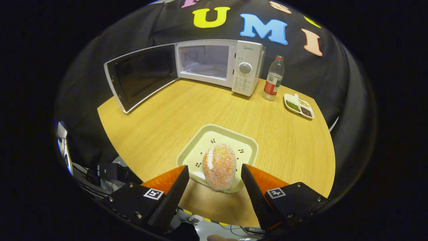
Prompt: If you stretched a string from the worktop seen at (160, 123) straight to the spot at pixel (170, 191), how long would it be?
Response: 0.252 metres

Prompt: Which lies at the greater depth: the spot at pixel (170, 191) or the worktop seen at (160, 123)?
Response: The worktop seen at (160, 123)

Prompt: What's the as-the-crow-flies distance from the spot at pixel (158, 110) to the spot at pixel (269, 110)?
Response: 0.395 metres

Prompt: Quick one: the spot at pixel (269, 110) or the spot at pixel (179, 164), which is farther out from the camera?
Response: The spot at pixel (269, 110)

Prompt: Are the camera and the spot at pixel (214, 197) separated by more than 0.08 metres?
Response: Yes

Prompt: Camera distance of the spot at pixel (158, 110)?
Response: 0.332 metres

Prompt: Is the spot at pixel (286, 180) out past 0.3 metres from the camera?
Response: No

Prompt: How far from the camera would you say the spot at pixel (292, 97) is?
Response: 0.410 metres

